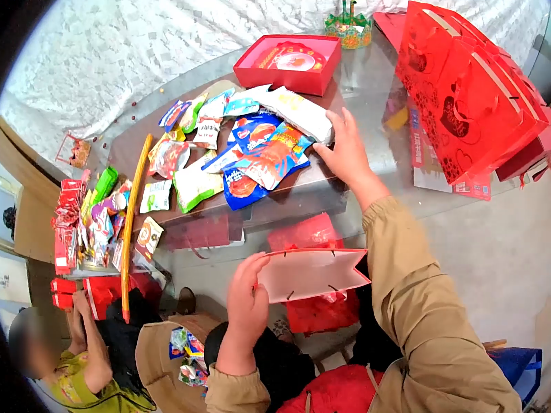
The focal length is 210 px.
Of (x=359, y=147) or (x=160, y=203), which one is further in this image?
(x=160, y=203)

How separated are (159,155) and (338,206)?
0.687m

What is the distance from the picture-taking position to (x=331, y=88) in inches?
21.50

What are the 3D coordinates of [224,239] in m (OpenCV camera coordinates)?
(-0.187, 0.119, 0.755)

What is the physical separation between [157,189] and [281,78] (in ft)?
1.565

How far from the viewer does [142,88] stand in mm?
777

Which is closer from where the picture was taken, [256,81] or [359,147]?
[359,147]

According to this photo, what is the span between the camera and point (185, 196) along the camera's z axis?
19.47 inches

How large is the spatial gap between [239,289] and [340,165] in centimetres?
28.0

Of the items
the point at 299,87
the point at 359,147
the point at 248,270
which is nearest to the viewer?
the point at 248,270

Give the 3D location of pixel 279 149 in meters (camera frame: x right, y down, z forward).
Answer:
(0.008, -0.124, 0.450)

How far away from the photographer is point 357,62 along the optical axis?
1.022 m

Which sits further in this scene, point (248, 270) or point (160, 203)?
point (160, 203)

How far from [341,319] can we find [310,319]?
0.304ft

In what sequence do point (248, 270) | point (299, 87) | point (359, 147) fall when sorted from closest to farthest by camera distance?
point (248, 270), point (359, 147), point (299, 87)

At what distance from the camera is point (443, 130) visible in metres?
0.337

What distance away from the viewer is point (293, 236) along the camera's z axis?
61.5cm

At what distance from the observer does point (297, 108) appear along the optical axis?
1.423 ft

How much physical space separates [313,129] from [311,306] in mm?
448

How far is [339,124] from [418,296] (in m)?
0.334

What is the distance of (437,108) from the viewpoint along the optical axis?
1.109 ft

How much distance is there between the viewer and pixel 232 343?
28.8 cm

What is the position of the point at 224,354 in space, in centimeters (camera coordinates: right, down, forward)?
(-9.4, 24.6, 28.8)
